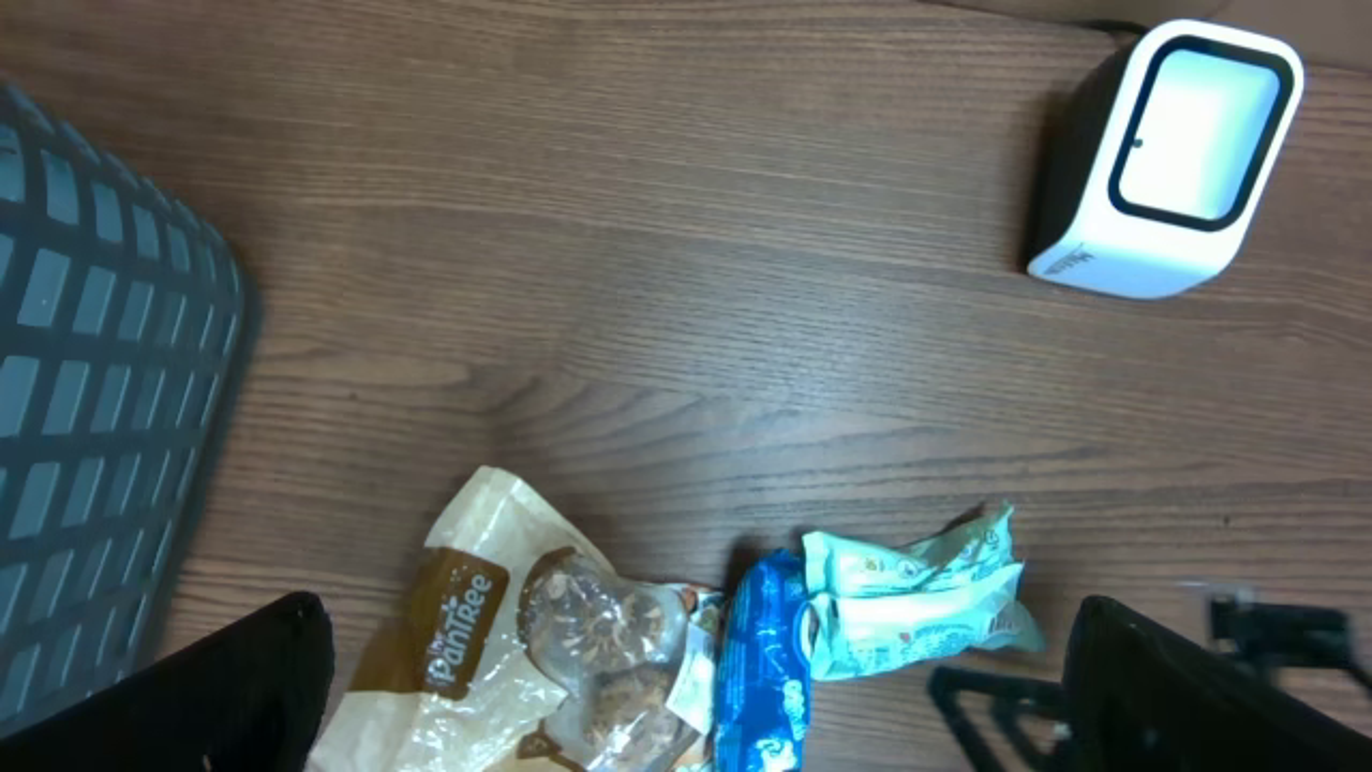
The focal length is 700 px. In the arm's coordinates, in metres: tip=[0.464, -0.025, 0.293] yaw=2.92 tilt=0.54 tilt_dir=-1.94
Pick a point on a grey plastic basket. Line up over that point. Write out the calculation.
Grey plastic basket: at (125, 290)
Where the gripper would land: (642, 488)
Gap right in the image ≈ -0.205 m
Gap up in the image ≈ 0.083 m
Image right, in the arm's axes = (cos(yaw), sin(yaw)) = (cos(2.92), sin(2.92)) = (-0.976, 0.220)
Image up, in the arm's axes = (-sin(yaw), cos(yaw)) = (-0.220, -0.976)
Move = gap right · image right + gap up · image up = -0.205 · (-0.976, 0.220) + 0.083 · (-0.220, -0.976) = (0.182, -0.126) m
Goal = tip + move = (0.464, -0.025) + (0.182, -0.126) = (0.646, -0.151) m
Distance to move = √(0.182² + (-0.126)²) = 0.221 m
Lined up to begin with (within 0.02 m)? 0.221 ≥ 0.02, so no
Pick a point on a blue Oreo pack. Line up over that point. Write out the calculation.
Blue Oreo pack: at (764, 663)
Where the gripper would land: (642, 488)
Gap right in the image ≈ 0.061 m
Gap up in the image ≈ -0.085 m
Image right, in the arm's axes = (cos(yaw), sin(yaw)) = (cos(2.92), sin(2.92)) = (-0.976, 0.220)
Image up, in the arm's axes = (-sin(yaw), cos(yaw)) = (-0.220, -0.976)
Move = gap right · image right + gap up · image up = 0.061 · (-0.976, 0.220) + (-0.085) · (-0.220, -0.976) = (-0.041, 0.096) m
Goal = tip + move = (0.464, -0.025) + (-0.041, 0.096) = (0.423, 0.071) m
Distance to move = √((-0.041)² + 0.096²) = 0.104 m
Lined up to begin with (within 0.02 m)? 0.104 ≥ 0.02, so no
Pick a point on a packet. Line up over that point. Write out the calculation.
Packet: at (537, 672)
Where the gripper would land: (642, 488)
Gap right in the image ≈ -0.053 m
Gap up in the image ≈ -0.090 m
Image right, in the arm's axes = (cos(yaw), sin(yaw)) = (cos(2.92), sin(2.92)) = (-0.976, 0.220)
Image up, in the arm's axes = (-sin(yaw), cos(yaw)) = (-0.220, -0.976)
Move = gap right · image right + gap up · image up = -0.053 · (-0.976, 0.220) + (-0.090) · (-0.220, -0.976) = (0.072, 0.076) m
Goal = tip + move = (0.464, -0.025) + (0.072, 0.076) = (0.536, 0.051) m
Distance to move = √(0.072² + 0.076²) = 0.105 m
Lined up to begin with (within 0.02 m)? 0.105 ≥ 0.02, so no
